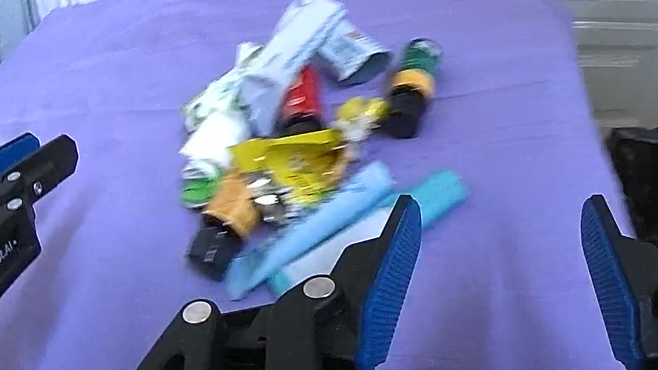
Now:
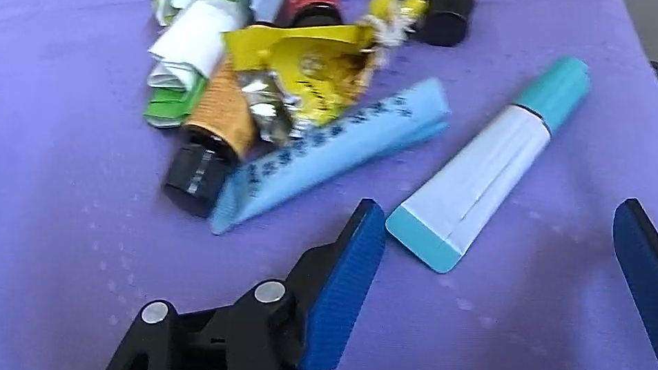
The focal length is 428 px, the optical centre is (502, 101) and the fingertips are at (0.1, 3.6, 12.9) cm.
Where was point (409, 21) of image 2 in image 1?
[372, 120]
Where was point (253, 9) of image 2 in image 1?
[254, 119]
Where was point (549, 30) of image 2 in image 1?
[497, 115]
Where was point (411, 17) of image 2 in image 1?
[373, 117]
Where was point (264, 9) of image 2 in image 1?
[262, 119]
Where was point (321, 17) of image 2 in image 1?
[304, 124]
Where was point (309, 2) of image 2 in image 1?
[295, 112]
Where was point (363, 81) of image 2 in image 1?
[337, 171]
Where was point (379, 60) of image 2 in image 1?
[349, 153]
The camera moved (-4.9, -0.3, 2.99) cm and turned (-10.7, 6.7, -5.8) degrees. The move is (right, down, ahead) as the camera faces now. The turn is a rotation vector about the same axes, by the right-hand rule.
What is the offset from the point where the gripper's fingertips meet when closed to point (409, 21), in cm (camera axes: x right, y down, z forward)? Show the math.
Match in image 1: (372, 120)
Lens distortion: small
Corrected for the turn = (372, 120) rotated by (10.7, -6.7, 5.8) degrees = (316, 22)
Parallax in x = 316 − 409 = -93 px
Pixels from centre = 316 − 502 = -186 px
Depth = (focal length × move right − pixels from centre × move ahead) ÷ parallax = (428 × (-4.9) − (-186) × 2.99) ÷ (-93) = (-2097.2 − (-556.14)) ÷ (-93) = -1541.06 ÷ (-93) = 16.6 cm
Right of the camera = (x − centre x) × depth ÷ focal length = (409 − 502) × 16.6 ÷ 428 = -3.6 cm
Down from the camera = (y − centre y) × depth ÷ focal length = (21 − 101) × 16.6 ÷ 428 = -3.1 cm
From the fingertips = (right, down, depth) − fingertips = (-3.6, -3.1, 16.6) − (0.1, 3.6, 12.9) = (-3.7, -6.7, 3.7) cm
Would the fingertips close on that exact spot? no
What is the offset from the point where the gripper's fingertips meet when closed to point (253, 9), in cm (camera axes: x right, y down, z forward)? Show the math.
Match in image 1: (254, 119)
Lens distortion: too large to triangulate
Depth ≈ 14.5 cm
Right of the camera ≈ -9.8 cm
Down from the camera ≈ -3.6 cm
From the fingertips = (right, down, depth) − fingertips = (-9.8, -3.6, 14.5) − (0.1, 3.6, 12.9) = (-9.9, -7.2, 1.6) cm
Would the fingertips close on that exact spot? no
